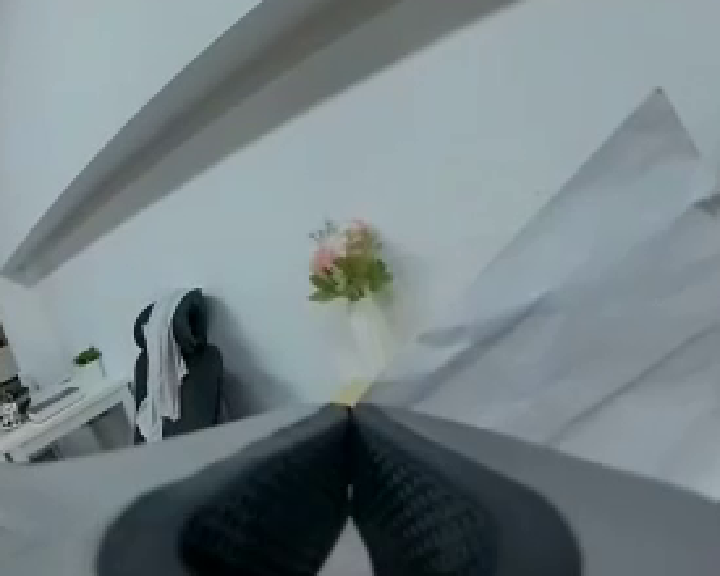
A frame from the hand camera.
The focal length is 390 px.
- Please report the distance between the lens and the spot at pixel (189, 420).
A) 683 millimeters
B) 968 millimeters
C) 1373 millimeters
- B
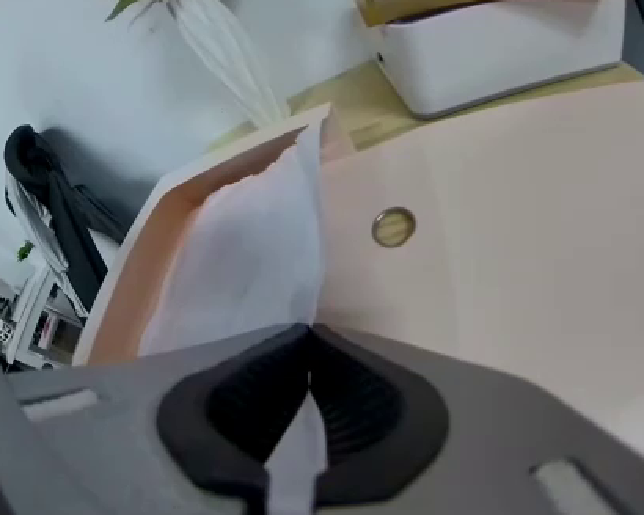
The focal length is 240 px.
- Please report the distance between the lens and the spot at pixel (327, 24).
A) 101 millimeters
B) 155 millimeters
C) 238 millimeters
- C
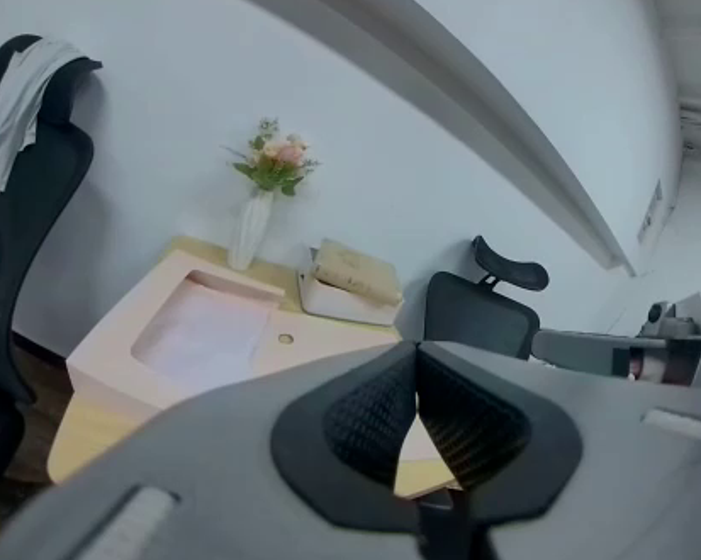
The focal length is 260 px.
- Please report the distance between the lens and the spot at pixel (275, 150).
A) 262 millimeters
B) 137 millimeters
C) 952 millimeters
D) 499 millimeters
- D
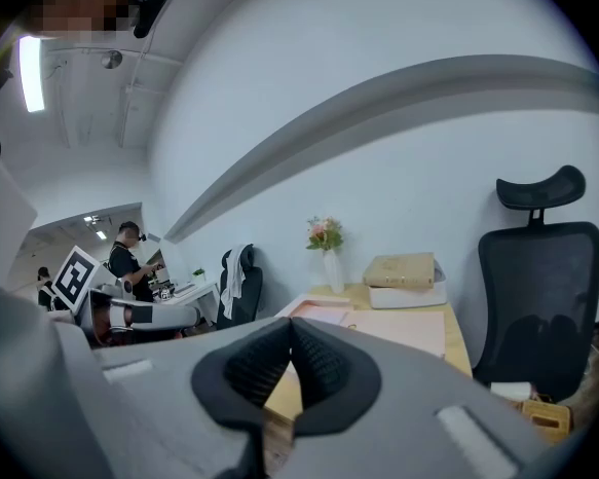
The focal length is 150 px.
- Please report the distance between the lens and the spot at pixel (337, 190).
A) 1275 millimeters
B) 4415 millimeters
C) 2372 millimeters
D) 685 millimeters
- D
